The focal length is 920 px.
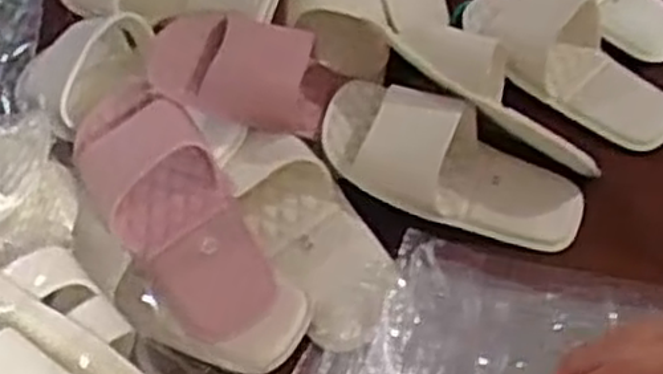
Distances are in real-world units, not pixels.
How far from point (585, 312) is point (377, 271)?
0.16 meters

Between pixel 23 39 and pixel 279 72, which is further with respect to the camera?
pixel 23 39

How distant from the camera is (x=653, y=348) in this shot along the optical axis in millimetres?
526

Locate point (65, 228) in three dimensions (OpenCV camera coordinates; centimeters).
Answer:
(-20.1, 3.2, 72.8)

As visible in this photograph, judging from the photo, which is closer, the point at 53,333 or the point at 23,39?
the point at 53,333

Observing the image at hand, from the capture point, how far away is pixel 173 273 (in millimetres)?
696

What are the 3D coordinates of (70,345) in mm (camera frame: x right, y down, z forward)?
(-174, 107, 639)

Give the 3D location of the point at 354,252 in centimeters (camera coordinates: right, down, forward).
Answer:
(1.9, 5.2, 72.6)

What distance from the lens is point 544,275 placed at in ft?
2.33

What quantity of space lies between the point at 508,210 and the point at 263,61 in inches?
9.25

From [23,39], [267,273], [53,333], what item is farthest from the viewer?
[23,39]

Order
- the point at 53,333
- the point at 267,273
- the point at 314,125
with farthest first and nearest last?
the point at 314,125 → the point at 267,273 → the point at 53,333

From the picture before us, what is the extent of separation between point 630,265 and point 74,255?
17.19 inches

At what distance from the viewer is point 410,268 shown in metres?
0.72

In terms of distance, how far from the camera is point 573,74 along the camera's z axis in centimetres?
83.3

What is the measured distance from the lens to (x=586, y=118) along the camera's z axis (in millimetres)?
806

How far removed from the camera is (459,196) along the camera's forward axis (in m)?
0.75

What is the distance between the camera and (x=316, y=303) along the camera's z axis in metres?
0.72

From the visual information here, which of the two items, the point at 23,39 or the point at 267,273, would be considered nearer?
the point at 267,273

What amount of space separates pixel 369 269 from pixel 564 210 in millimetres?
174

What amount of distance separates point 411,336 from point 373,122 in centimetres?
19.4

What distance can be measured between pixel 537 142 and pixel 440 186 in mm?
90

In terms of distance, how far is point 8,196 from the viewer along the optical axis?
716 millimetres
